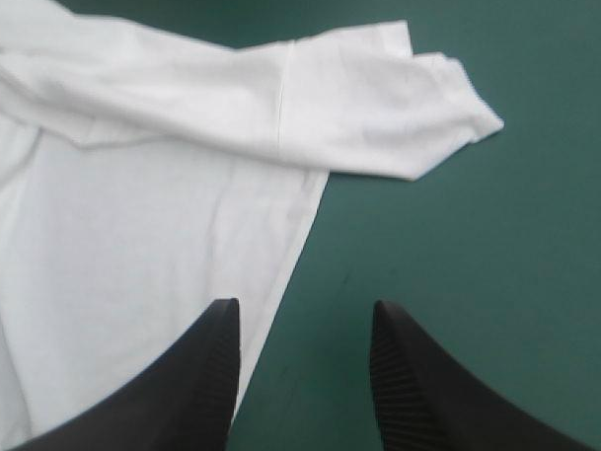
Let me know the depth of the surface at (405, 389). It's roughly 0.091 m from the lens.
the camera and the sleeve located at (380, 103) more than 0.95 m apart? no
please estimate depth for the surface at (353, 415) Somewhere near 0.362 m.
